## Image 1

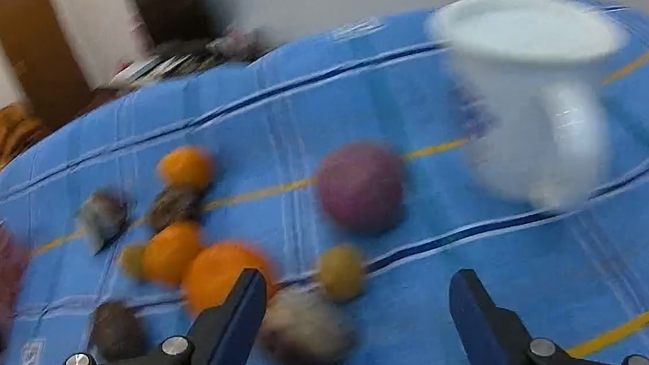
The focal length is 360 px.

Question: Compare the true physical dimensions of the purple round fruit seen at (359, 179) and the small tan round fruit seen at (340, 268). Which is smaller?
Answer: The small tan round fruit.

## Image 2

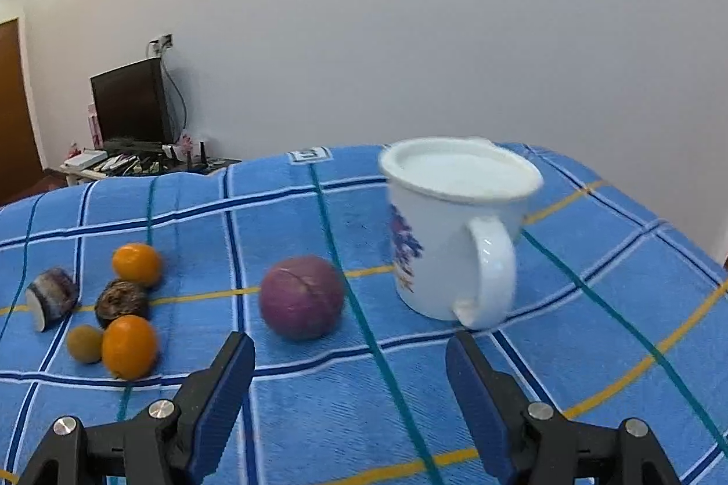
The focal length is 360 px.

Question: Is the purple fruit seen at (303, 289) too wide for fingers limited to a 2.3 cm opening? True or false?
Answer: True.

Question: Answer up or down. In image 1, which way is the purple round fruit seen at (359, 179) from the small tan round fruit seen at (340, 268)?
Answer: Up.

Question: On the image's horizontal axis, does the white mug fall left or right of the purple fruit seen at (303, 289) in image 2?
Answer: Right.

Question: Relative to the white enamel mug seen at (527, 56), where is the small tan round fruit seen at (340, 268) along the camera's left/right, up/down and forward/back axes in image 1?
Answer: Left by 7.7 cm; down by 9.2 cm; forward by 3.7 cm.

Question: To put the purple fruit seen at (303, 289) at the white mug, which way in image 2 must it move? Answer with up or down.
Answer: Up.

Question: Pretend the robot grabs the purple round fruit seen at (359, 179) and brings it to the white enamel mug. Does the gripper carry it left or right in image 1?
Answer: Right.

